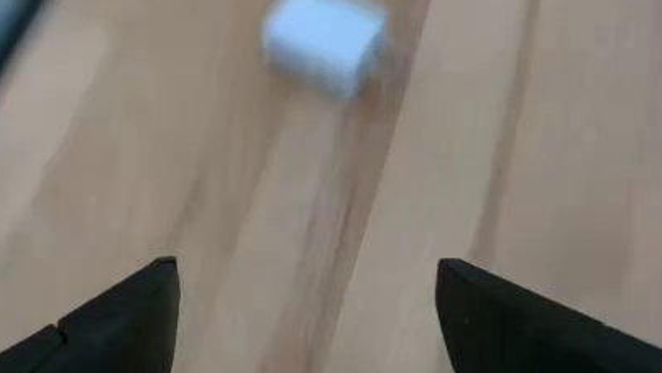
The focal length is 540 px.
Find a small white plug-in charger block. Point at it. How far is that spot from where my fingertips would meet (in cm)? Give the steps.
Where the fingertips would meet: at (306, 280), depth ≈ 10.9 cm
Small white plug-in charger block: at (324, 23), depth ≈ 22.6 cm
Ahead = object depth − fingertip depth = 22.6 − 10.9 = 11.7 cm
Right of the fingertips ≈ 1.9 cm
Down from the fingertips ≈ -8.8 cm
Total distance = √(ahead² + right² + down²) = √(11.7² + 1.9² + (-8.8)²) = 14.8 cm
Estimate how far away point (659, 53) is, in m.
0.226
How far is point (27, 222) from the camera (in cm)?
22.9
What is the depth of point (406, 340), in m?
0.193
